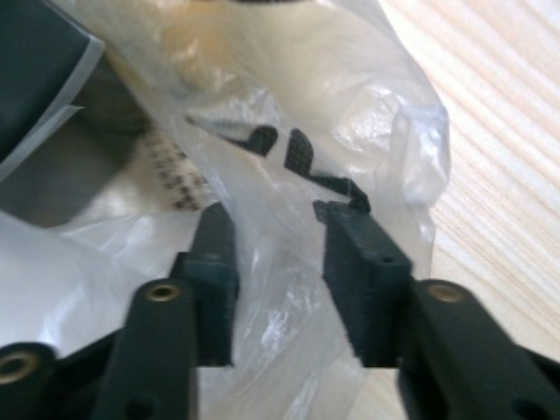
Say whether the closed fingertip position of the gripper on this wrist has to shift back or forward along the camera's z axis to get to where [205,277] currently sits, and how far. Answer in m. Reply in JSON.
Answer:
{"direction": "back", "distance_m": 0.039}

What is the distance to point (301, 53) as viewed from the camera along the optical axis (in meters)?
0.119

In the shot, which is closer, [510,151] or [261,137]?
[261,137]

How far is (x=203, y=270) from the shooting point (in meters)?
0.074

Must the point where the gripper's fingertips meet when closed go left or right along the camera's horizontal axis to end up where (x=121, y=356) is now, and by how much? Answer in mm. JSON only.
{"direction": "left", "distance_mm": 23}

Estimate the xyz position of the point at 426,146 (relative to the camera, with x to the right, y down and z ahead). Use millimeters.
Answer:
(45, -20, 122)

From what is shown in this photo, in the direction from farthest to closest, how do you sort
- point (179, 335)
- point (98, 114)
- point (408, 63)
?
point (408, 63), point (98, 114), point (179, 335)

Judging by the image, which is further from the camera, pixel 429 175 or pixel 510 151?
pixel 510 151

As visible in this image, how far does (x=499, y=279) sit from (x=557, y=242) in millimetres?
27

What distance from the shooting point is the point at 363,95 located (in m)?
0.121

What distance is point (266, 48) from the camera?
0.116m

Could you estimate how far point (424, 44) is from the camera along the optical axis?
0.473 feet

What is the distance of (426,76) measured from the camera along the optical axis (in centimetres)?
13.8

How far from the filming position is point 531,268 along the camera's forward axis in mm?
144

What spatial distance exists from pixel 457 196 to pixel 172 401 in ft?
0.408

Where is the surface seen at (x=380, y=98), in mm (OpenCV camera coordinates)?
(31, -35, 122)

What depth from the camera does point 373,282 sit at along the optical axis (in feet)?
0.244

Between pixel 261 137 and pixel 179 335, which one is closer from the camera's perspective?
pixel 179 335

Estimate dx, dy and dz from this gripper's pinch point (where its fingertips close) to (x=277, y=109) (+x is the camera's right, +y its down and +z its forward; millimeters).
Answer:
(-1, -37, 3)

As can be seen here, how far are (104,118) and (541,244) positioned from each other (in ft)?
0.515

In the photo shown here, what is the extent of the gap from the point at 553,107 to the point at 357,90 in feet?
0.277

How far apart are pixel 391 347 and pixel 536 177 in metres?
0.109

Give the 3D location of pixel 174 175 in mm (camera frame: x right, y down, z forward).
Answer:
(-33, -11, 115)

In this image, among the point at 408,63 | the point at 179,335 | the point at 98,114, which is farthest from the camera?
the point at 408,63

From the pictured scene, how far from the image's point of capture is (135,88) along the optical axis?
111 mm

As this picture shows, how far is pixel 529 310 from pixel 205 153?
0.127 meters

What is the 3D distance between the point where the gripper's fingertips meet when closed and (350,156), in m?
0.033
